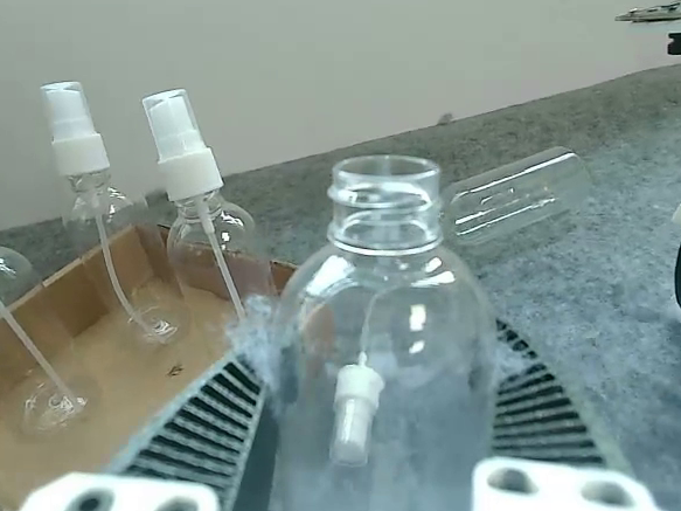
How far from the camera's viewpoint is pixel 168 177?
214 mm

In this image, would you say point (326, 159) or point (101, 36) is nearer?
point (101, 36)

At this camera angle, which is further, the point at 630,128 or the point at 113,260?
the point at 630,128

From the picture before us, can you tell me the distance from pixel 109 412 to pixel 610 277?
276 millimetres

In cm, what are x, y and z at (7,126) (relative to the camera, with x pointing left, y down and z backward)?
(25.0, -9.6, -39.2)

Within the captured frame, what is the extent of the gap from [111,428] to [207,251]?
4.38 inches

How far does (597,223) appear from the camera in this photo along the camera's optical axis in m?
0.333

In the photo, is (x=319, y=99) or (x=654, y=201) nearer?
(x=654, y=201)

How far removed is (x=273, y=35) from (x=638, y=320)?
12.47 inches

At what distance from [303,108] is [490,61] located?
171mm

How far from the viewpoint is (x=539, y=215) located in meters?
0.350

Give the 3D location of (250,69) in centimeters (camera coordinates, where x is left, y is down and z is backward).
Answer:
(7.1, -14.7, -41.4)

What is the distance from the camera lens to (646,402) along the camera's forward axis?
0.227m

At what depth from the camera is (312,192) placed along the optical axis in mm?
427

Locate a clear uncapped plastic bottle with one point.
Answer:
(383, 283)

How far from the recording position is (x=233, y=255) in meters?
0.229

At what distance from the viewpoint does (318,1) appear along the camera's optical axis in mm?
400

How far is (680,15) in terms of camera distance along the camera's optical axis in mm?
205
